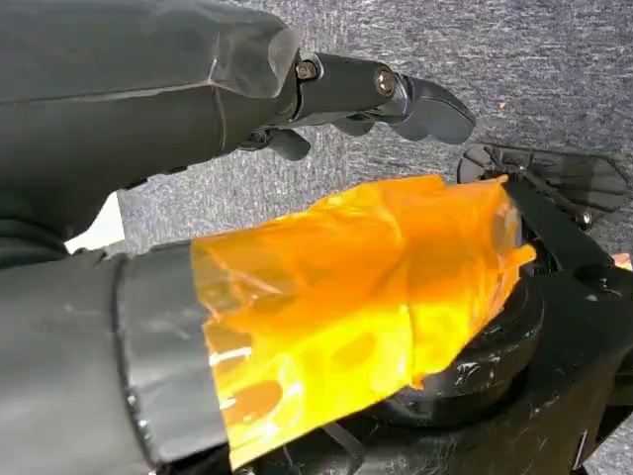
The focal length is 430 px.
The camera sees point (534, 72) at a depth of 557 mm.
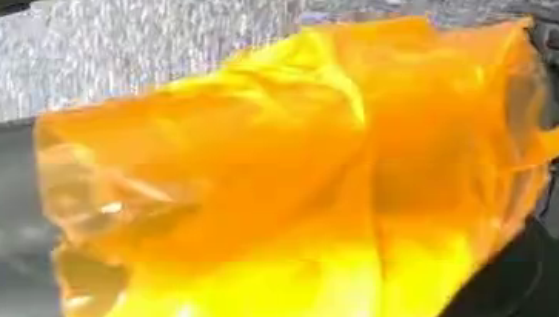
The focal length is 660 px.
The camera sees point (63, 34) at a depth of 1053 mm.
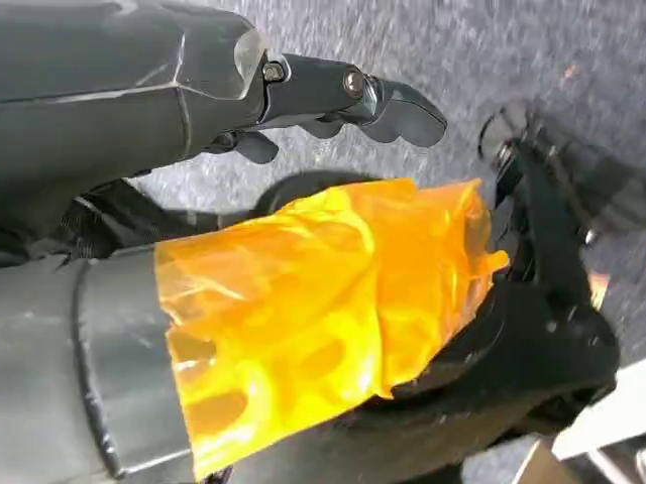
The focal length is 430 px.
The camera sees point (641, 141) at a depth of 513 mm.
